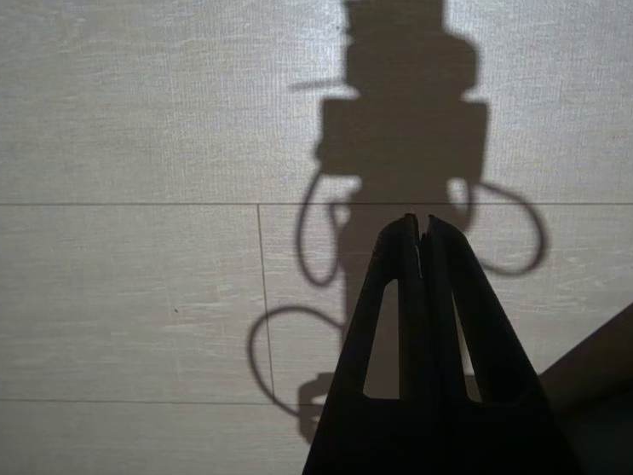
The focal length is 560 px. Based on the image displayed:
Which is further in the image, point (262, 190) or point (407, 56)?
point (262, 190)

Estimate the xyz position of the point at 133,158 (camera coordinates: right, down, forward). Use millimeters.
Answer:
(-145, -63, 460)

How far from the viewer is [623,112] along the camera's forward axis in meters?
0.403

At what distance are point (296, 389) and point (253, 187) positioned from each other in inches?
7.50

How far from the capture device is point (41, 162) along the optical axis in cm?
47.1

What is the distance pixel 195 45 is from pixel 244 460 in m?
0.379

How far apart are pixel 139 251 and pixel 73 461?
0.810ft

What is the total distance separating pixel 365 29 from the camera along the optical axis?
1.340 feet

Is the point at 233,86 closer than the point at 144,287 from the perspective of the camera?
Yes

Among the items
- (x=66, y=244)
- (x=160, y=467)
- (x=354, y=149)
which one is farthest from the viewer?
(x=160, y=467)

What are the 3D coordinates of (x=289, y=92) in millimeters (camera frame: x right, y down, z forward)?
(-20, -110, 429)

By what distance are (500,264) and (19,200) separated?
404 mm

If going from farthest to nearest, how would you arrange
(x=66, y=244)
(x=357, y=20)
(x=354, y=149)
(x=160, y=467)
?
(x=160, y=467), (x=66, y=244), (x=354, y=149), (x=357, y=20)

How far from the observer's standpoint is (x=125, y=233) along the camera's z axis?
0.481 metres

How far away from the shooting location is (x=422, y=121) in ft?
1.389

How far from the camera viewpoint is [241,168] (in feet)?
1.482

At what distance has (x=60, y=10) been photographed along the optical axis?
16.99 inches

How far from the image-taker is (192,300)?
1.619ft

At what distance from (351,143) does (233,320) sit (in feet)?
0.612

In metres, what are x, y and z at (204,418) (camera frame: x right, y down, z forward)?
(-0.106, 0.172, 0.533)

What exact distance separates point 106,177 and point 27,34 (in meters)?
0.116

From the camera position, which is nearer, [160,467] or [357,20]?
[357,20]

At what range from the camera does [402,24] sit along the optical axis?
1.326 ft
